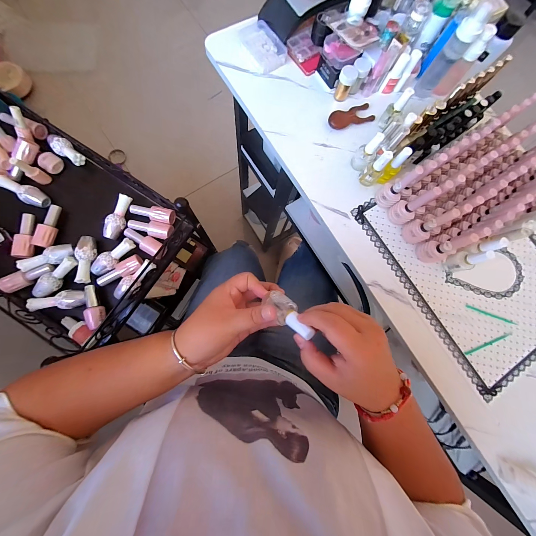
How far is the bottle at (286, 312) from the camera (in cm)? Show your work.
Opposite edges: (270, 291), (308, 340)
True span: about 7.3 cm
Apparent span = sqrt((308 - 270)^2 + (340 - 291)^2) = 62 px
Focal length: about 240 px
Distance = focal length * true span / apparent span = 240 * 7.3 / 62 = 28.3 cm
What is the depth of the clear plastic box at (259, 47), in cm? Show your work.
Opposite edges: (249, 25), (279, 67)
True span: about 10.3 cm
Apparent span = sqrt((279 - 249)^2 + (67 - 25)^2) = 52 px
Distance = focal length * true span / apparent span = 240 * 10.3 / 52 = 47.5 cm
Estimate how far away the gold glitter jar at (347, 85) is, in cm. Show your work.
Opposite edges: (353, 65), (336, 101)
True span: about 7.4 cm
Apparent span = sqrt((353 - 336)^2 + (101 - 65)^2) = 40 px
Distance = focal length * true span / apparent span = 240 * 7.4 / 40 = 44.4 cm
